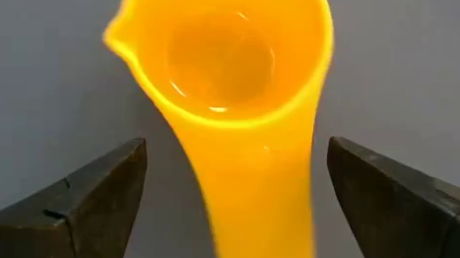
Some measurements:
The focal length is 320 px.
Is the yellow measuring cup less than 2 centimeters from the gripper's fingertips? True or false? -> False.
